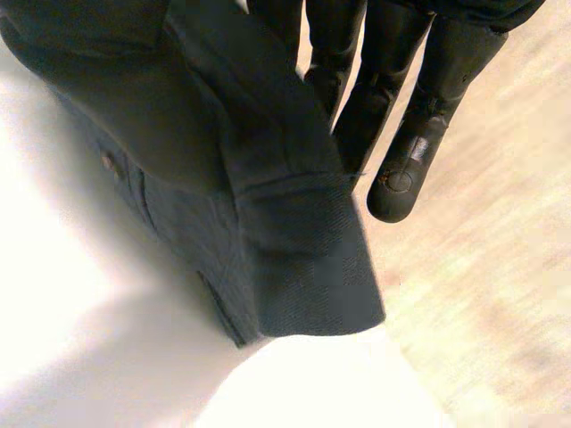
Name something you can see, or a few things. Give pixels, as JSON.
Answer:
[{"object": "shorts", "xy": [268, 232]}, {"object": "small button", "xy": [110, 162]}]

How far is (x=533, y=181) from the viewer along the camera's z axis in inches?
18.30

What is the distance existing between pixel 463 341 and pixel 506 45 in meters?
0.421

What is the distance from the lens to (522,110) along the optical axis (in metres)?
0.471

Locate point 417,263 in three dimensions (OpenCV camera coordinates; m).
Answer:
(0.205, 0.079, 0.531)

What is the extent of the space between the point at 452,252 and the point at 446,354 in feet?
0.489

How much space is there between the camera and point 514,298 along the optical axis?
472 mm

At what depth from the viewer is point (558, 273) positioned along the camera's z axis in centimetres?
45.1

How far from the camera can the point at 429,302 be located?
1.712 feet

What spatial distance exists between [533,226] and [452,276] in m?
0.123

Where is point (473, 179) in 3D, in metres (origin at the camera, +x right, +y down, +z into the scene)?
(0.272, -0.045, 0.498)

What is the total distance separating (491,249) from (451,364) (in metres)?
0.176

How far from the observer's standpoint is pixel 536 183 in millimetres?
463

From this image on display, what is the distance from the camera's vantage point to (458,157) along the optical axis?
508 millimetres

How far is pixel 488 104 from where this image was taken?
1.610 ft
